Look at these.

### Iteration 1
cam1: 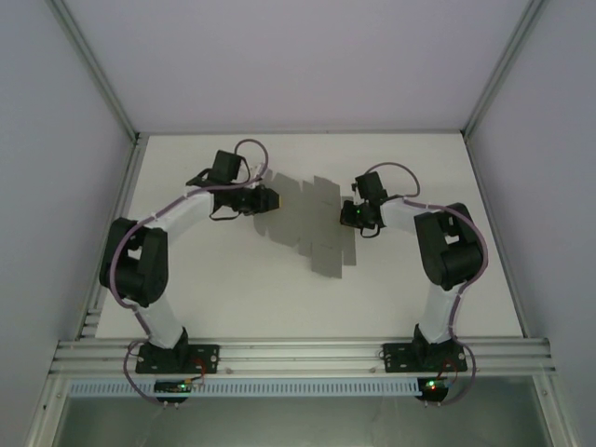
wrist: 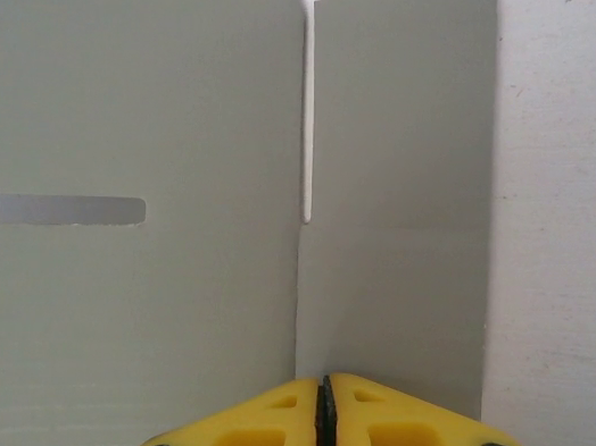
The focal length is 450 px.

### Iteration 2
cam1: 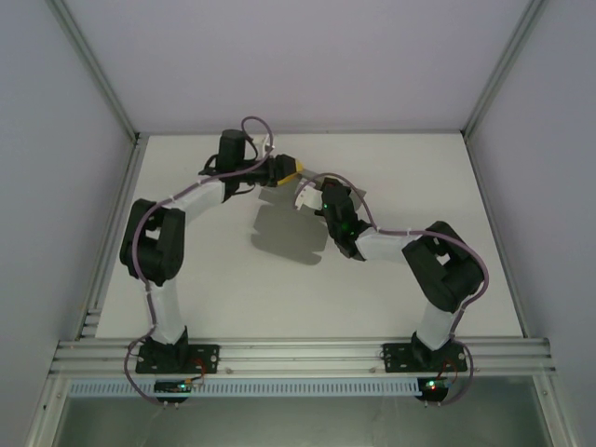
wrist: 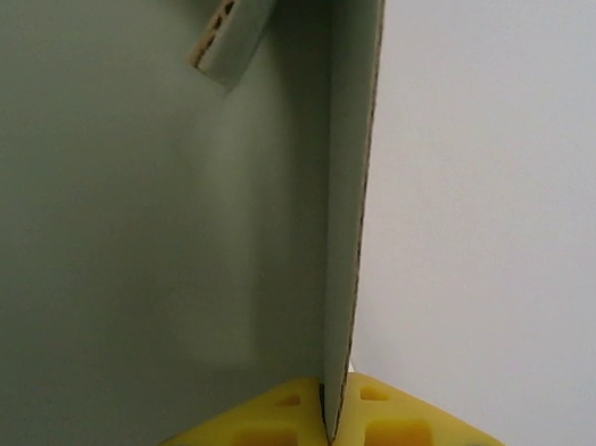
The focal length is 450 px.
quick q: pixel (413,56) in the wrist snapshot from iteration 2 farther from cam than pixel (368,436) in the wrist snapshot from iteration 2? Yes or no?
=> Yes
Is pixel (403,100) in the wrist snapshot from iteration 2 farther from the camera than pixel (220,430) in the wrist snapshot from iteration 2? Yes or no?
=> Yes
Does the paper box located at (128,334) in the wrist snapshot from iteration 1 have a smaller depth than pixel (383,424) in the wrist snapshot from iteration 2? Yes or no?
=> No
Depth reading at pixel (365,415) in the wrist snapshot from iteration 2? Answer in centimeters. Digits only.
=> 7.2
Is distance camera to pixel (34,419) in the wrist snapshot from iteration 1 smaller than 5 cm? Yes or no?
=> No
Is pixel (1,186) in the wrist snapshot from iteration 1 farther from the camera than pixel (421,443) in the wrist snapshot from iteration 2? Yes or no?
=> Yes
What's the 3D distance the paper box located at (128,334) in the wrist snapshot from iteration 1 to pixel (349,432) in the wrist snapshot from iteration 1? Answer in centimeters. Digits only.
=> 5.5
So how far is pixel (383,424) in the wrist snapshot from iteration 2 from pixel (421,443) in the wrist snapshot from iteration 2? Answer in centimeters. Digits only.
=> 0.7
